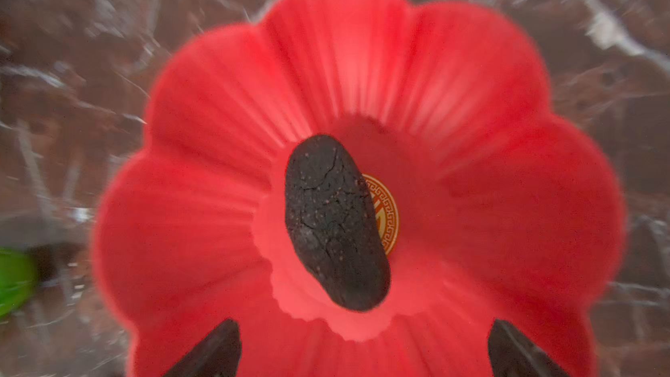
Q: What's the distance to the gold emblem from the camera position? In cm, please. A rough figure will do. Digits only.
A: 18
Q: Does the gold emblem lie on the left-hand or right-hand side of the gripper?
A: right
